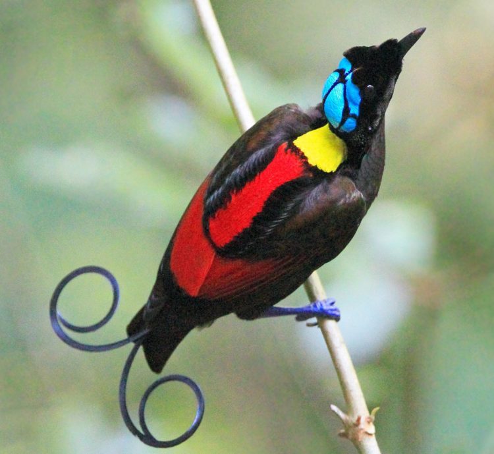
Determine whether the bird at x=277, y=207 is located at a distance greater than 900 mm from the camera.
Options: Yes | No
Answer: No
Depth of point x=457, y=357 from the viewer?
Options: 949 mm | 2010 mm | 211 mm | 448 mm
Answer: 448 mm
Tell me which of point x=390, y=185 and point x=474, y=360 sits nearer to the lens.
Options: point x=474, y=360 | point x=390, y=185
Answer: point x=474, y=360
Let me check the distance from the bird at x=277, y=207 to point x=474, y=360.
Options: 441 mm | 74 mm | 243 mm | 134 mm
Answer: 134 mm
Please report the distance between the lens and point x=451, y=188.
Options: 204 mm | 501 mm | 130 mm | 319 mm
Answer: 501 mm
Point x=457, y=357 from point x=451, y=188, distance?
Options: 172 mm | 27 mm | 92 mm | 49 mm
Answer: 92 mm
